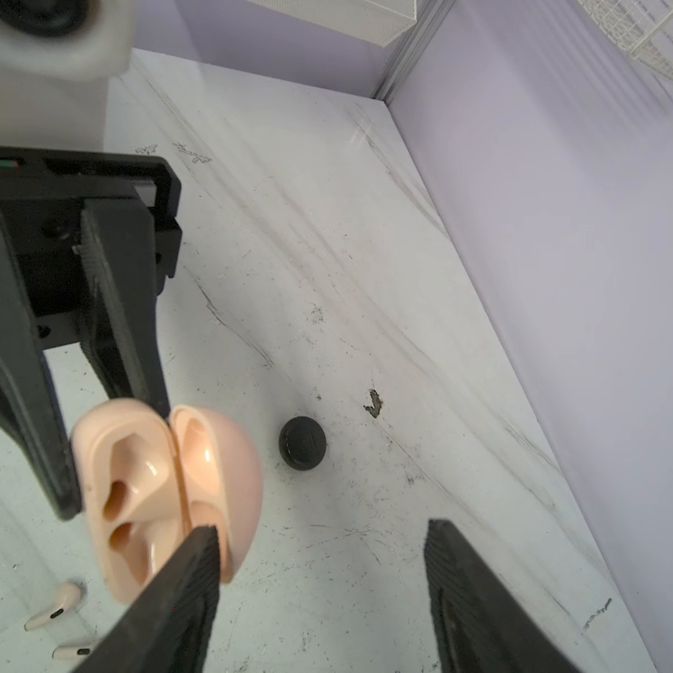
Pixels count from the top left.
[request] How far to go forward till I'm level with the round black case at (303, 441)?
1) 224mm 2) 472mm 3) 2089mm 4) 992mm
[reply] 1
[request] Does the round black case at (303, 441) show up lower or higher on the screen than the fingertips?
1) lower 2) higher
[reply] 2
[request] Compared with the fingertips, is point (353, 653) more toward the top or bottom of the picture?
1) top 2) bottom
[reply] 2
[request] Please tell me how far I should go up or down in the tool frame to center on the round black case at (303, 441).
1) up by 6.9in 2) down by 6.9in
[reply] 2
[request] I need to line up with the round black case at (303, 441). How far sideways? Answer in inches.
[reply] left by 0.5in
